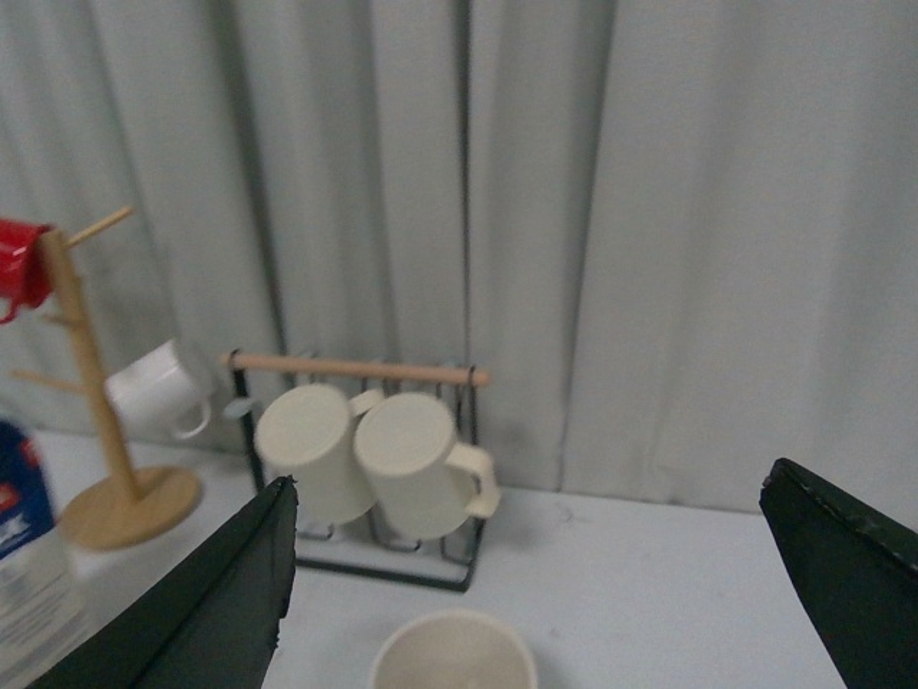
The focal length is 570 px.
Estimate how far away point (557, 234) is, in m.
0.457
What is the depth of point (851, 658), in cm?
8.1
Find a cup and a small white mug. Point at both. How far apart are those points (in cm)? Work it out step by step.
Cup: at (432, 481), depth ~ 41.0 cm
Small white mug: at (167, 381), depth ~ 52.4 cm
Offset in the image plane ~ 25.9 cm
Depth offset = 52.4 - 41.0 = 11.4 cm
Distance = sqrt(offset in the image plane**2 + depth offset**2) = sqrt(25.9**2 + 11.4**2) = 28.3 cm
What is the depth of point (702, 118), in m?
0.397
